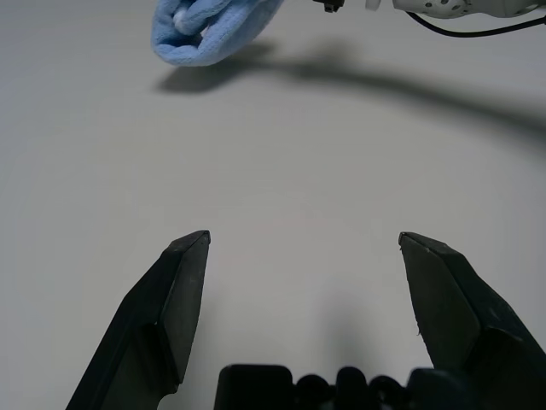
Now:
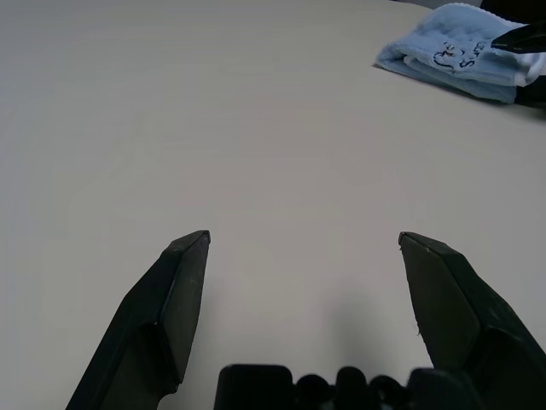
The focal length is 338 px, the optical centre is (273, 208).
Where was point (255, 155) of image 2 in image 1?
[59, 205]
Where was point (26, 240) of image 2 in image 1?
out of view
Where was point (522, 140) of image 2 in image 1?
[336, 106]
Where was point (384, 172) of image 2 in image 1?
[209, 181]
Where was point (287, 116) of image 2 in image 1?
[96, 142]
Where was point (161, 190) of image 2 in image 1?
out of view
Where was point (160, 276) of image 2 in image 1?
on the gripper
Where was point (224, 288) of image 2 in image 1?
[33, 397]
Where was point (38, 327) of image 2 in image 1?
out of view
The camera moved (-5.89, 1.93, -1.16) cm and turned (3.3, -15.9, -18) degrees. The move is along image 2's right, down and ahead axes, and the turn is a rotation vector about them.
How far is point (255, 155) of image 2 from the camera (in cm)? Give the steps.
Match in image 1: (59, 205)
Lens distortion: small
Without the rotation = (59, 205) rotated by (-3.3, 15.9, 18) degrees = (179, 179)
Disparity in x = 179 - 255 = -76 px
Pixels from centre = 179 - 273 = -94 px
Depth = (focal length * move right - pixels from centre * move ahead) / disparity = (338 * (-5.89) - (-94) * (-1.16)) / (-76) = (-1990.82 - 109.04) / (-76) = -2099.86 / (-76) = 27.6 cm
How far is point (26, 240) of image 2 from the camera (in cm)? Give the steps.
Match in image 1: out of view, so can't triangulate
Depth ~ 20.1 cm
